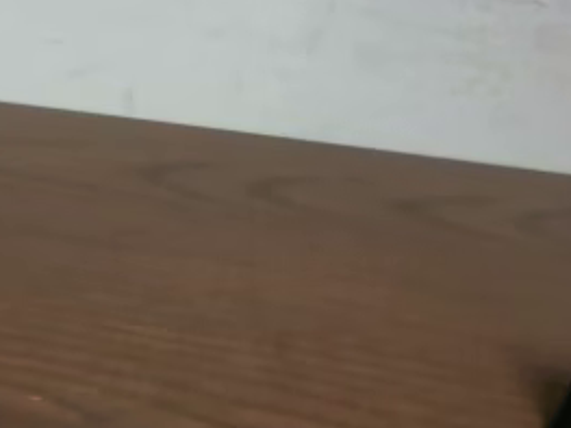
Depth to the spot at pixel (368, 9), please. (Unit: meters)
The camera is 0.570 m from the spot at pixel (368, 9).
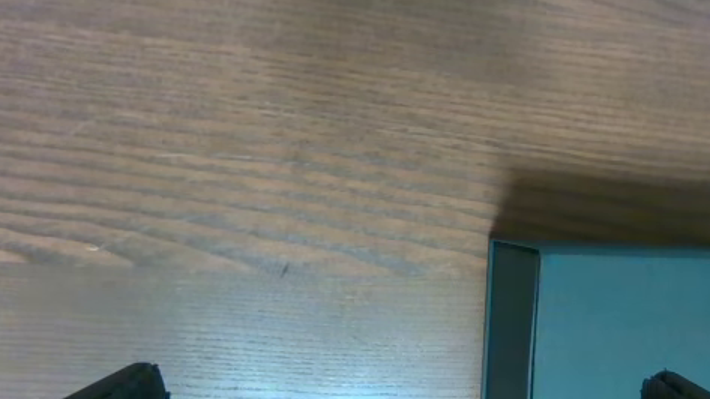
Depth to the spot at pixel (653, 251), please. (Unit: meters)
The camera is 0.247 m from the spot at pixel (653, 251).
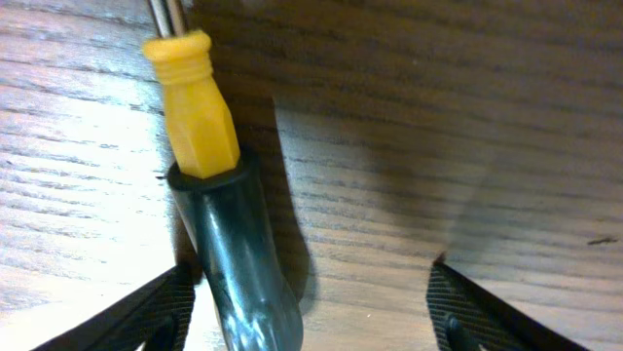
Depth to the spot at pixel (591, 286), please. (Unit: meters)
The camera is 0.097 m from the spot at pixel (591, 286).
